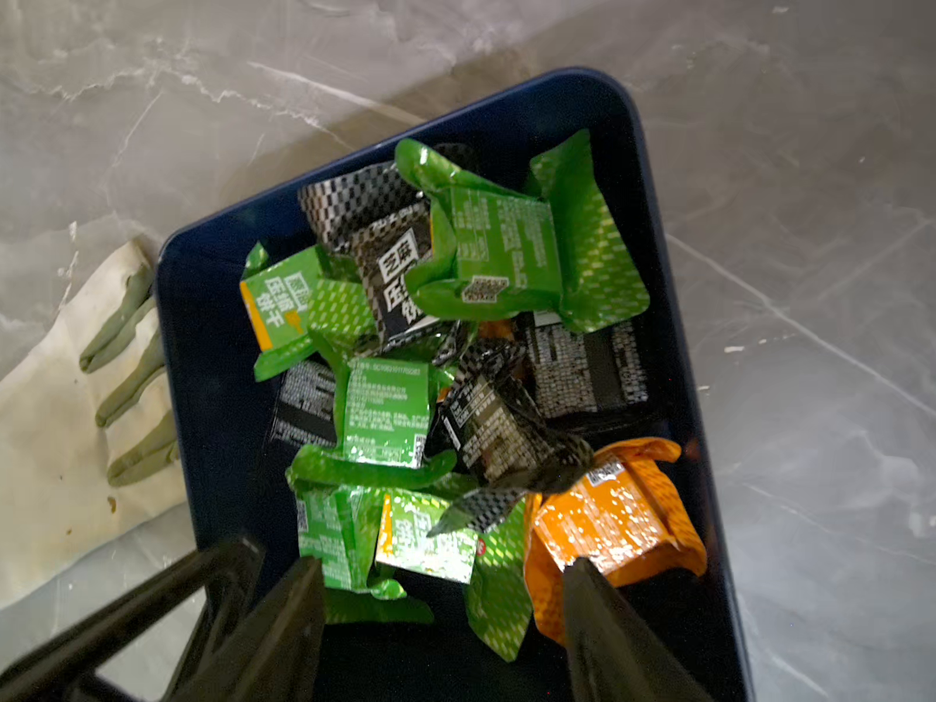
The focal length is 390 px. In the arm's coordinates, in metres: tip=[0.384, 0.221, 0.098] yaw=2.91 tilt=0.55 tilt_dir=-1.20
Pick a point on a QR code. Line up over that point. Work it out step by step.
QR code: pixel (481, 293)
Going straight down, the gripper lands at: (478, 499)
Gap right in the picture ~ 0.003 m
Gap up in the picture ~ 0.067 m
Picture right, in the arm's axes = (cos(yaw), sin(yaw)) = (cos(2.91), sin(2.91)) = (-0.973, 0.230)
Picture up, in the arm's axes = (-sin(yaw), cos(yaw)) = (-0.230, -0.973)
Move = gap right * picture right + gap up * picture up = 0.003 * (-0.973, 0.230) + 0.067 * (-0.230, -0.973) = (-0.018, -0.065) m
Goal = tip + move = (0.384, 0.221) + (-0.018, -0.065) = (0.366, 0.156) m
Distance to move = sqrt((-0.018)**2 + (-0.065)**2) = 0.067 m
Lined up already (within 0.02 m)? 0.067 >= 0.02, so no
